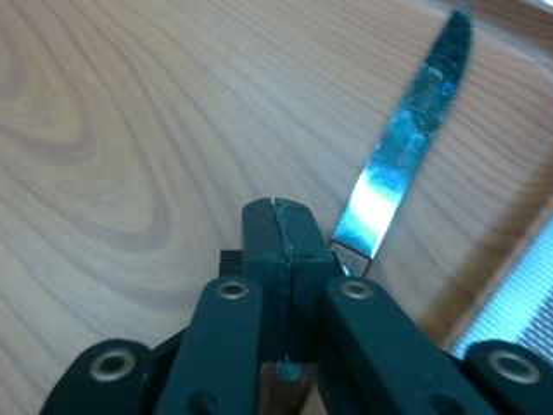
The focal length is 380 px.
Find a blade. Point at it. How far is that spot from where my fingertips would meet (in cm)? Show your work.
Where the fingertips would meet: at (270, 228), depth ≈ 11.2 cm
Blade: at (401, 146), depth ≈ 12.4 cm
Ahead = object depth - fingertip depth = 12.4 - 11.2 = 1.2 cm
Right of the fingertips ≈ 4.4 cm
Down from the fingertips ≈ -2.7 cm
Total distance = sqrt(ahead^2 + right^2 + down^2) = sqrt(1.2^2 + 4.4^2 + (-2.7)^2) = 5.3 cm
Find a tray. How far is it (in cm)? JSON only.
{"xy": [50, 173], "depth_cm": 13.5}
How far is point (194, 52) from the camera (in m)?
0.149
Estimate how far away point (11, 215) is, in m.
0.131
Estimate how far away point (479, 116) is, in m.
0.125
